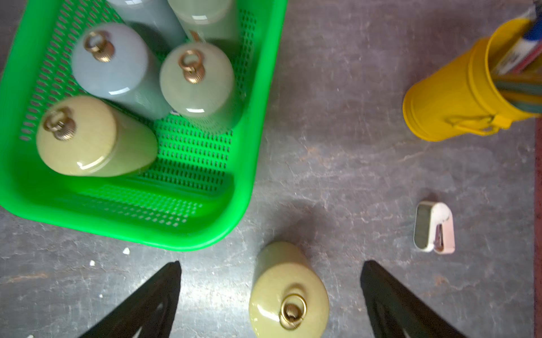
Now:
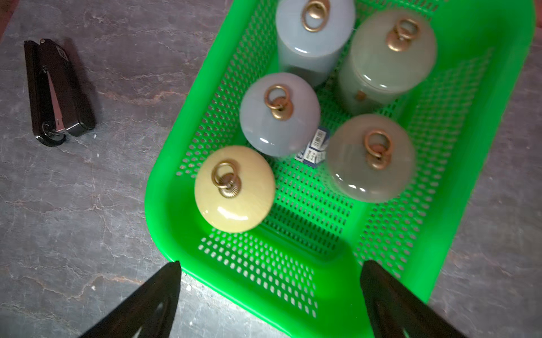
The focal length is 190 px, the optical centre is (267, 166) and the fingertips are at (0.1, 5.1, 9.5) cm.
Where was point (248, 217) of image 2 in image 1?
[91, 153]
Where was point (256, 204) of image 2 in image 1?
[96, 140]
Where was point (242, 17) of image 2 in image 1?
out of view
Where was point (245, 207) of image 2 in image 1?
[84, 145]
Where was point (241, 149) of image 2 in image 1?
[76, 97]
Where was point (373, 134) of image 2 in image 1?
[186, 54]
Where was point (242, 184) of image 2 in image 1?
[77, 125]
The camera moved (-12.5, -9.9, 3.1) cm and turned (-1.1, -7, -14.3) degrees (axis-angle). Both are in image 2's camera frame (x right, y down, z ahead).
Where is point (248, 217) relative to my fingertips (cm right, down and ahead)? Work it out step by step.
Same point in image 1: (91, 153)
Lens distortion: small
Without the rotation = (91, 153) rotated by (1.1, 7, 14.3) degrees = (137, 114)
Parallax in x = 137 - 248 = -111 px
Pixels from centre = 137 - 267 = -130 px
Depth = (focal length * move right - pixels from centre * move ahead) / parallax = (190 * (-12.5) - (-130) * 3.1) / (-111) = (-2375 - (-403)) / (-111) = -1972 / (-111) = 17.8 cm
Right of the camera ~ -1.7 cm
Down from the camera ~ 4.5 cm
From the fingertips = (right, down, depth) - fingertips = (-1.7, 4.5, 17.8) - (0.1, 5.1, 9.5) = (-1.8, -0.6, 8.3) cm
Between the fingers? no
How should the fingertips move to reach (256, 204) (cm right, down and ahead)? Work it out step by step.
Same point in image 1: (96, 140)
Lens distortion: small
Without the rotation = (96, 140) rotated by (1.1, 7, 14.3) degrees = (144, 104)
Parallax in x = 144 - 256 = -112 px
Pixels from centre = 144 - 267 = -123 px
Depth = (focal length * move right - pixels from centre * move ahead) / parallax = (190 * (-12.5) - (-123) * 3.1) / (-112) = (-2375 - (-381.3)) / (-112) = -1993.7 / (-112) = 17.8 cm
Right of the camera ~ -1.1 cm
Down from the camera ~ 3.3 cm
From the fingertips = (right, down, depth) - fingertips = (-1.1, 3.3, 17.8) - (0.1, 5.1, 9.5) = (-1.2, -1.8, 8.3) cm
Between the fingers? no
